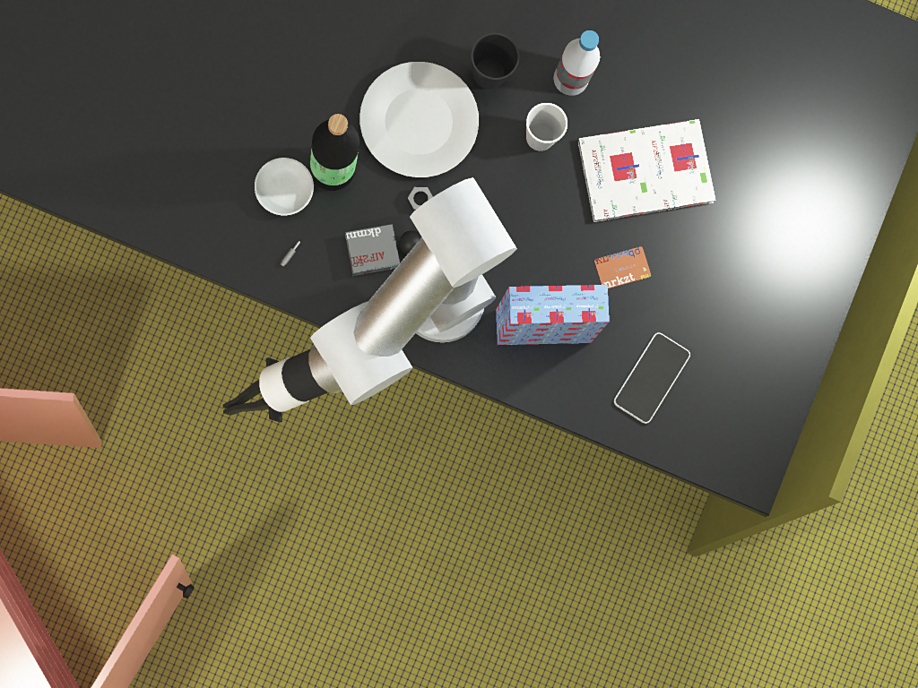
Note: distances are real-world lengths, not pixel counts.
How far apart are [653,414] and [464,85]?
640 millimetres

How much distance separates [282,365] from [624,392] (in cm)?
64.9

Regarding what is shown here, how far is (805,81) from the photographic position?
156.24 inches

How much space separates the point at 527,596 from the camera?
4.527 meters

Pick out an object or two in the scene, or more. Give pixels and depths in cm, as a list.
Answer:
- bowl [283,186]: 385.8 cm
- box [551,314]: 364.9 cm

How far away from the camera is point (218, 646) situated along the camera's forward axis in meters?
4.462

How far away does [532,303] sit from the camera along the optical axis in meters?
3.650

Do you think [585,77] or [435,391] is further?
[435,391]

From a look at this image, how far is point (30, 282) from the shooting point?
178.94 inches

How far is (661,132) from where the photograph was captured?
391.3 centimetres

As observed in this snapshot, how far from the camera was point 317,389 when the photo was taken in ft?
11.353

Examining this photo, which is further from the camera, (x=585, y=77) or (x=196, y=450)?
(x=196, y=450)

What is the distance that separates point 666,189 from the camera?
3897 millimetres

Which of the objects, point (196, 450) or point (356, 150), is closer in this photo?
point (356, 150)

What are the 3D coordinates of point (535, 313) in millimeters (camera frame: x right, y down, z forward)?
(121, -49, 3647)

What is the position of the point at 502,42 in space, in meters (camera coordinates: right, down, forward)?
(0.073, -0.505, 3.852)

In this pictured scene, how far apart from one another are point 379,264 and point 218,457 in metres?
0.850

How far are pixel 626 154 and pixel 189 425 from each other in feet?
3.716
